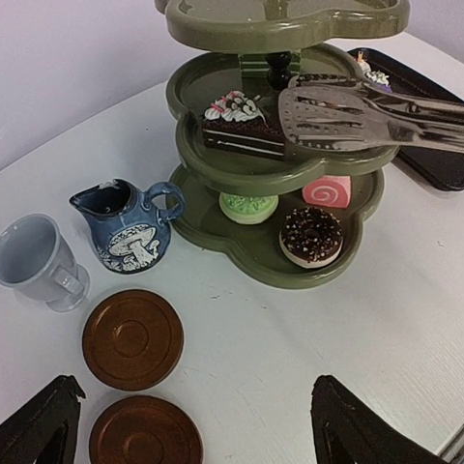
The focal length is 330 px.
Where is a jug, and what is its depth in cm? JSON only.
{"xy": [125, 227], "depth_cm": 32.8}
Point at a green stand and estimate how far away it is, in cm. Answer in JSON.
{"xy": [284, 24], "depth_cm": 15.0}
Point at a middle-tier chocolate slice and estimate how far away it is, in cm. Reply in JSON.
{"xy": [236, 124], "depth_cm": 24.8}
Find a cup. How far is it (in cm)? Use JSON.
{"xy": [28, 256], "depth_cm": 33.3}
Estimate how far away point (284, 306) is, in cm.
32.3
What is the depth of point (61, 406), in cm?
7.9
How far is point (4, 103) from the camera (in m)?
0.484
